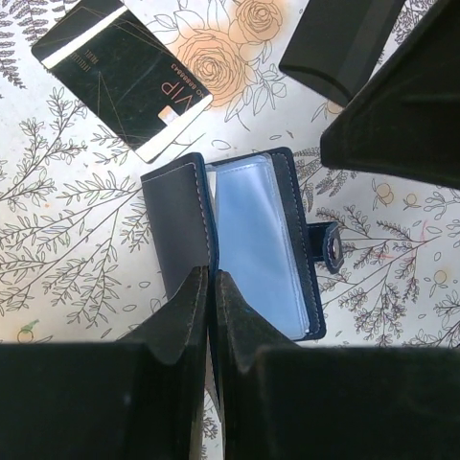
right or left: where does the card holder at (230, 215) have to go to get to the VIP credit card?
left
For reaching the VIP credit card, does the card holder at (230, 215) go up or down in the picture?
up
